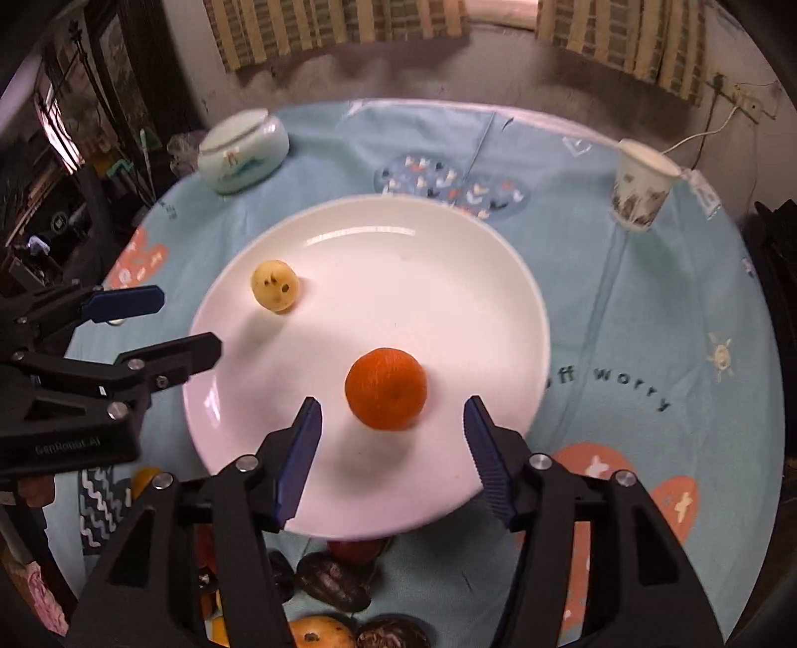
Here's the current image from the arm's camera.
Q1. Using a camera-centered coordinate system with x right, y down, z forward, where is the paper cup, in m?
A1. [0.232, -0.132, 0.200]

